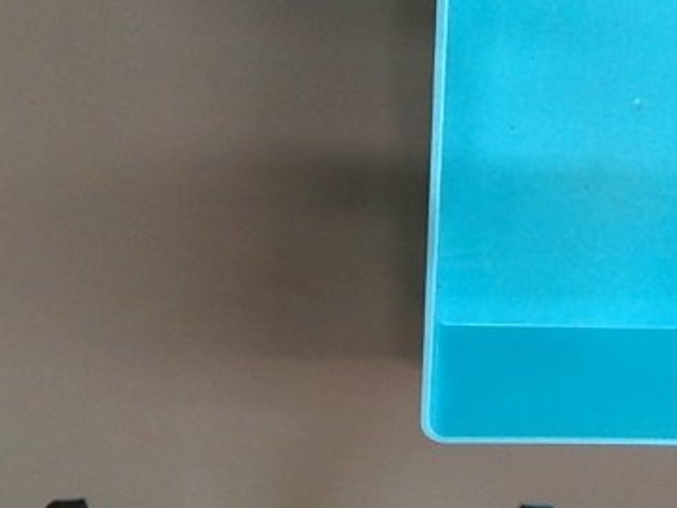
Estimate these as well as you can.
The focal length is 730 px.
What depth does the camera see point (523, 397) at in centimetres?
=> 41.7
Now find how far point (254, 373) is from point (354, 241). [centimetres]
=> 12.5
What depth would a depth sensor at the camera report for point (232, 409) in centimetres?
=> 52.3
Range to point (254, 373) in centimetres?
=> 50.7
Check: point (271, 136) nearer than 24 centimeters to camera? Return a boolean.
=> False
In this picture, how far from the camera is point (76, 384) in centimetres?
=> 52.0
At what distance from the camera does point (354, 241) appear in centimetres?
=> 45.5
